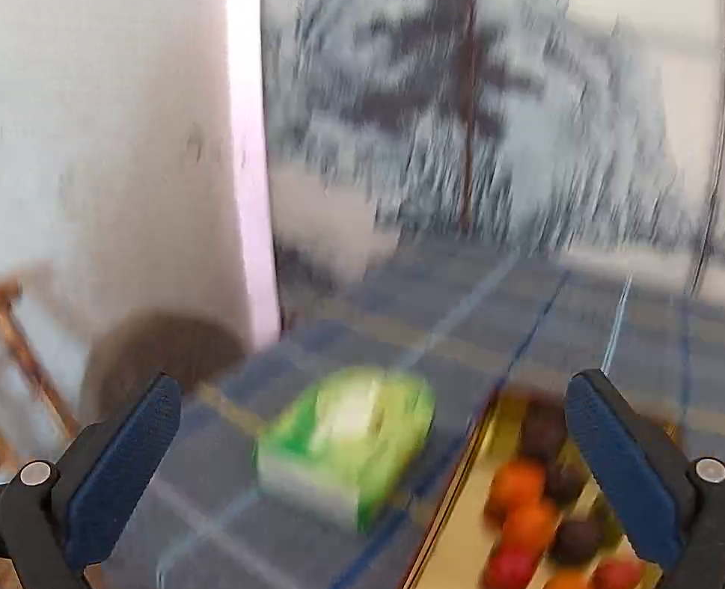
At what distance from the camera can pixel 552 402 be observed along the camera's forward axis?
36.3 cm

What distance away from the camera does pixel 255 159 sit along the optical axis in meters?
1.061

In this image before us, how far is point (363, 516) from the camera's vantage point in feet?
0.959

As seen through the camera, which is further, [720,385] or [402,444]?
[720,385]

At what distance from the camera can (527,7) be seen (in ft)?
2.178

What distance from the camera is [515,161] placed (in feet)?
2.634

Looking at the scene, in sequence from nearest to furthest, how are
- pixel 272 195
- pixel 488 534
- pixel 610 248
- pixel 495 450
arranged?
pixel 488 534, pixel 495 450, pixel 610 248, pixel 272 195

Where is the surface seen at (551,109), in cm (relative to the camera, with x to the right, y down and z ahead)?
(34.3, -32.6, 73.1)

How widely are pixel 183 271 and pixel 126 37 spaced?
0.544m

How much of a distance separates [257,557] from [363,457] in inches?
4.22

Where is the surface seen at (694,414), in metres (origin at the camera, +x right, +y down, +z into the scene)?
(0.344, 0.138, 0.380)

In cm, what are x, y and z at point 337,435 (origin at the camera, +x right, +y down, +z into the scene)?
(-1.8, 10.3, 32.2)

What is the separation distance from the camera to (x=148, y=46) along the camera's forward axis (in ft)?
2.522

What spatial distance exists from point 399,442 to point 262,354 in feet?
0.778

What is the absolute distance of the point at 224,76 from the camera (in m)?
0.965

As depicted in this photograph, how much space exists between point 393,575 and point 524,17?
83.5 cm

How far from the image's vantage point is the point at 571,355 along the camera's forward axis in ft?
1.635

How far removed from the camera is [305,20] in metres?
0.851

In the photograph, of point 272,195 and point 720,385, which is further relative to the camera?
point 272,195

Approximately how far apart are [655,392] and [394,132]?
68.6 cm

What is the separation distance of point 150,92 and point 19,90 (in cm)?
29.8

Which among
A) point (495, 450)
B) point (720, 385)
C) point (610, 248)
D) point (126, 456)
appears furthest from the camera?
point (610, 248)

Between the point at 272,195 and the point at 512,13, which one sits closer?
the point at 512,13
